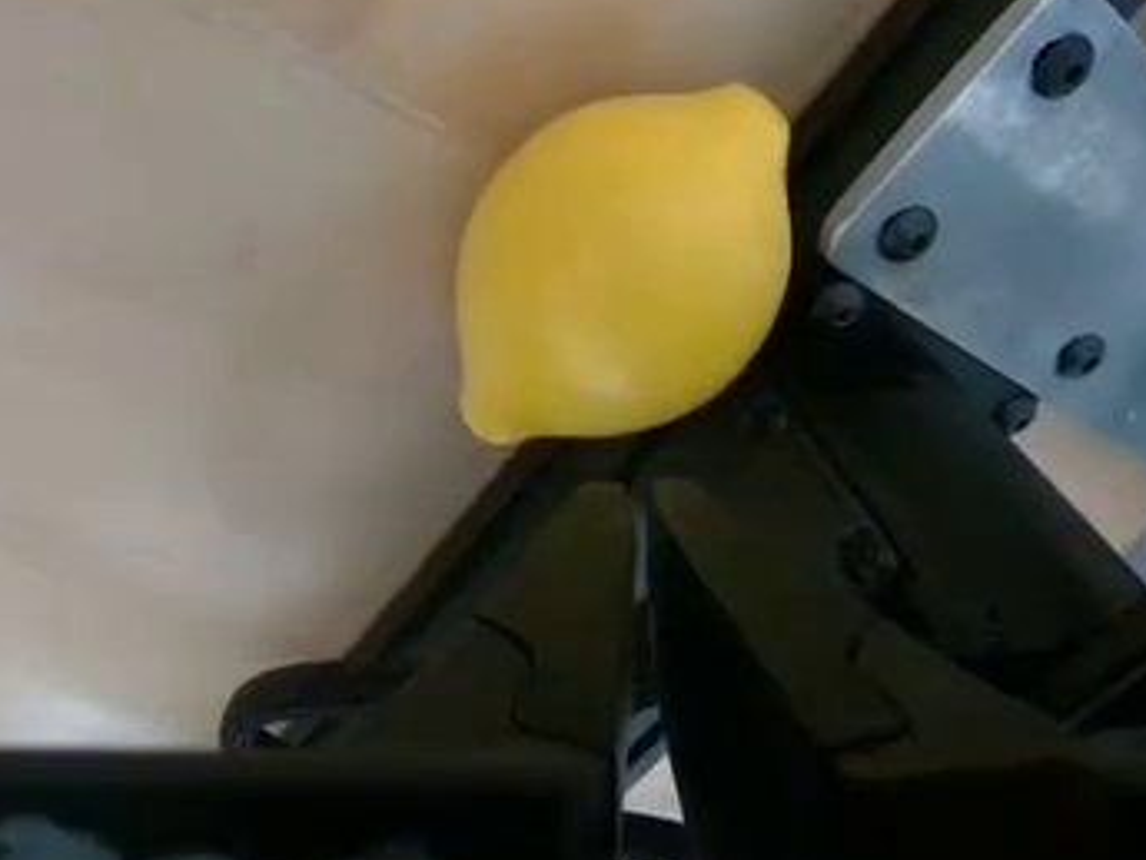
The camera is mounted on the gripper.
Determine whether the yellow fruit at (626, 254) is wider than 3 inches. Yes or no? no
How much is the distance from the yellow fruit at (626, 254) to the metal bracket at (1061, 220) in inches? 2.8 inches
Tell me the distance from the camera to the yellow fruit at (626, 254). Report lengths in inches. 5.8 inches
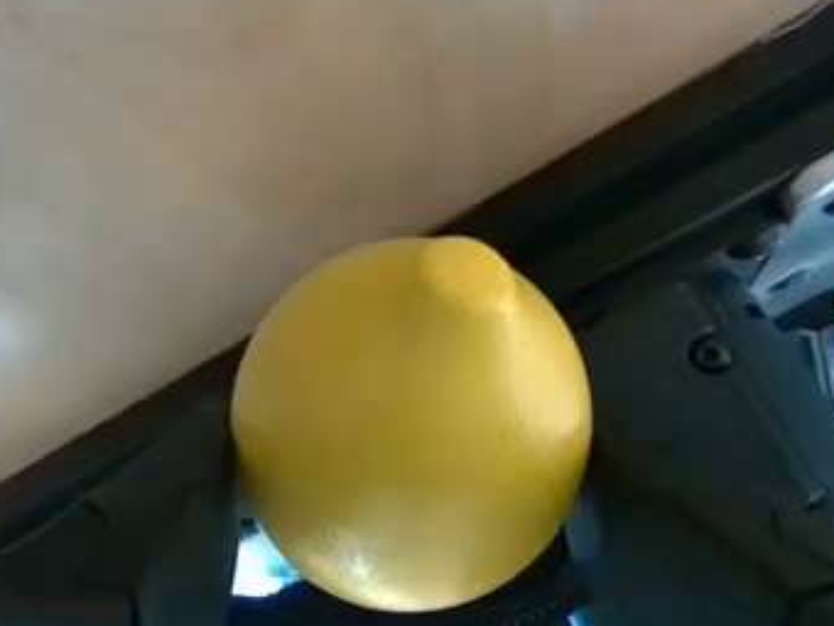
Tell me the distance from the camera to the yellow fruit at (413, 394). Report lengths in inches. 3.2 inches
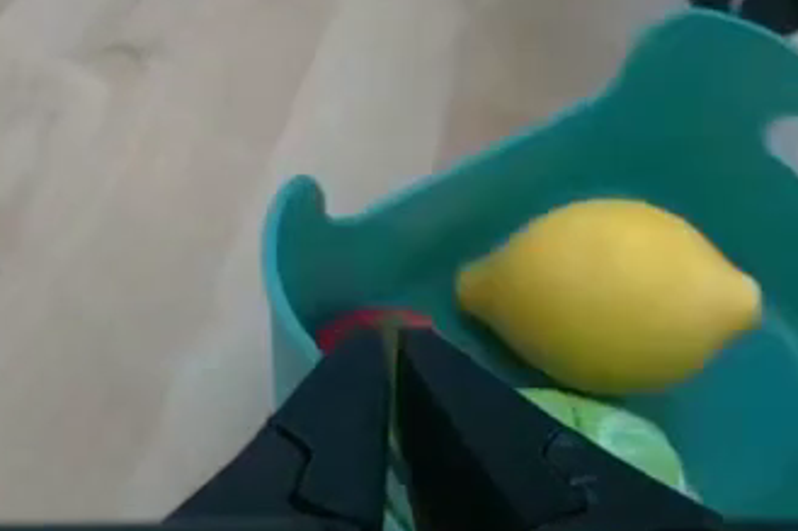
Tell me the distance from the camera to the yellow lemon at (610, 292). Report lengths in inches. 6.4 inches
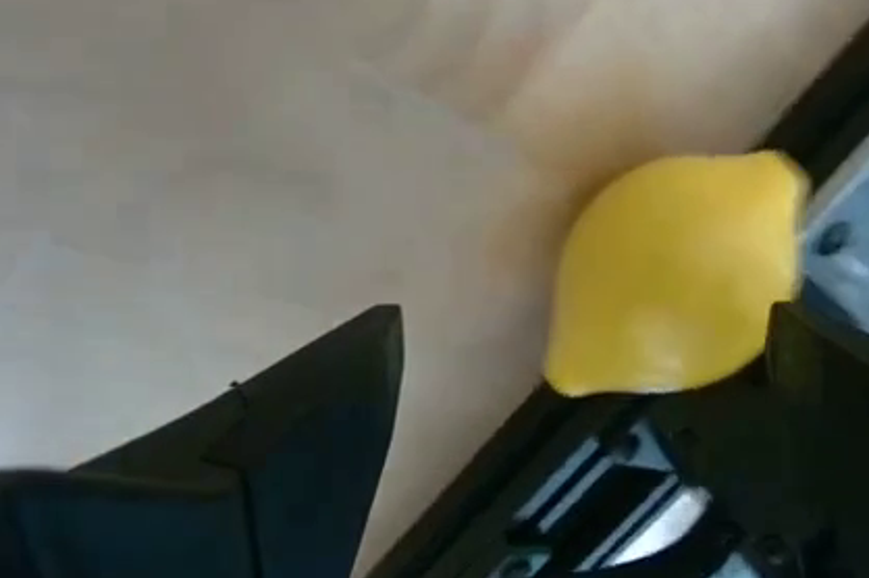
Tell me the distance from the camera to the yellow fruit at (678, 254). Report lengths in inches. 4.9 inches
